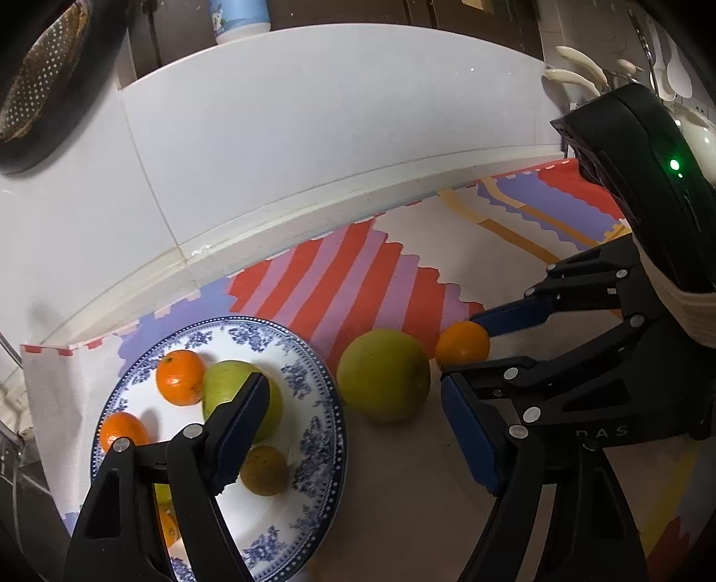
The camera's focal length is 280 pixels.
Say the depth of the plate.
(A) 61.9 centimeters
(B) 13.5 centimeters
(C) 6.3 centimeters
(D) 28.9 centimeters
B
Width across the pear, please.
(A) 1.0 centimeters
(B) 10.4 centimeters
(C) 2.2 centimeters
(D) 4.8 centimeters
D
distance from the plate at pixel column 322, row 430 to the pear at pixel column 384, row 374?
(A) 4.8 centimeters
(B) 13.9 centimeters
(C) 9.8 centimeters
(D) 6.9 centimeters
A
